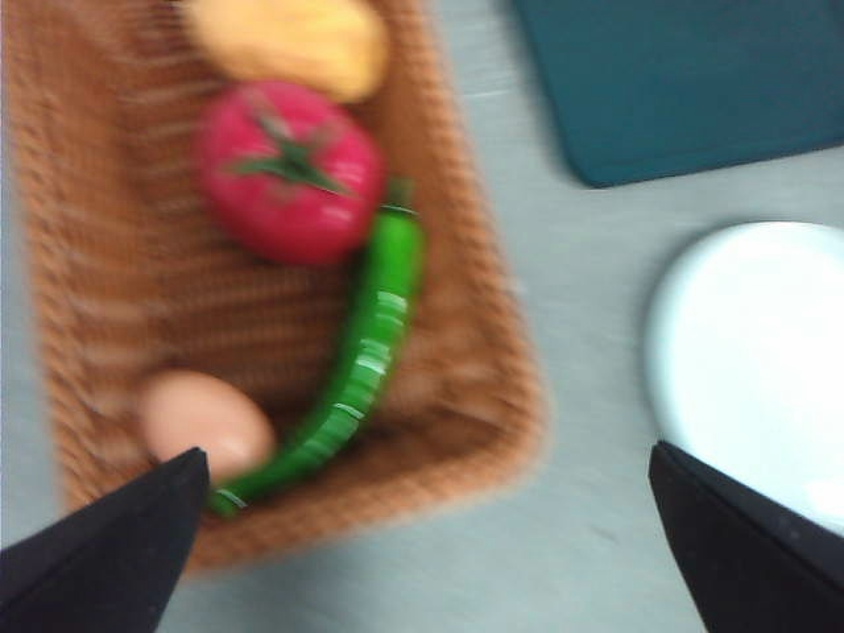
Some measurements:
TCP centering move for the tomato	62 mm to the left, 39 mm up
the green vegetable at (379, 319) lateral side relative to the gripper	Left
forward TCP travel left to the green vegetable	164 mm
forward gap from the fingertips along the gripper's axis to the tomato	161 mm
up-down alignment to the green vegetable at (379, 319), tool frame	31 mm down
